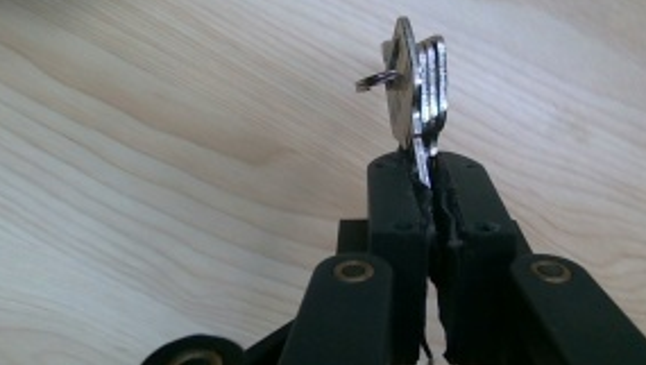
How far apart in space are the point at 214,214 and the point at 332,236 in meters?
0.050

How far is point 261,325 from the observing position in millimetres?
219

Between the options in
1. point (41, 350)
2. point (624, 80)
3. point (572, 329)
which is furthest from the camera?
point (41, 350)

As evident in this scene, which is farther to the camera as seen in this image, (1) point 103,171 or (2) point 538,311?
(1) point 103,171

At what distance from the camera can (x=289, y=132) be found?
0.206 metres

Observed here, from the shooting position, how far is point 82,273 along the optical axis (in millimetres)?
221

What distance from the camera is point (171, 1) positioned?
0.201 m

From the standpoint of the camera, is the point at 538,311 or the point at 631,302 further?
the point at 631,302

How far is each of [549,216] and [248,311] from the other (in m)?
0.136

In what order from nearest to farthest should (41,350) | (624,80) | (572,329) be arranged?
(572,329) → (624,80) → (41,350)

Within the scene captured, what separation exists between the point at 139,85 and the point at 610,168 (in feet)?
0.655

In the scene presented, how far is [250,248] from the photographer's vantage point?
21.4cm

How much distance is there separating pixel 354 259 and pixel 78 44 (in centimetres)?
17.8

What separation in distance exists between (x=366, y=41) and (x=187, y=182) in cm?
9.4

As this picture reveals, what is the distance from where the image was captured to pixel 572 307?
0.062 m

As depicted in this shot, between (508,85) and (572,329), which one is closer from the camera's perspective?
(572,329)

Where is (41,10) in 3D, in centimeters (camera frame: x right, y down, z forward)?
(-11.0, -6.8, 20.5)

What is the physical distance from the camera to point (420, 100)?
9.4cm

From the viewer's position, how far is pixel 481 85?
0.197 m

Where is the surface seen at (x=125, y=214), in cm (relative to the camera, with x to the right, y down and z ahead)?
(-8.1, 1.3, 21.6)

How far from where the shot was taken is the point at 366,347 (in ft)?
0.190

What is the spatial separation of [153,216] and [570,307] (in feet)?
0.604

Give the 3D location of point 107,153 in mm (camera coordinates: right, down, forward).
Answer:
(-87, -12, 212)
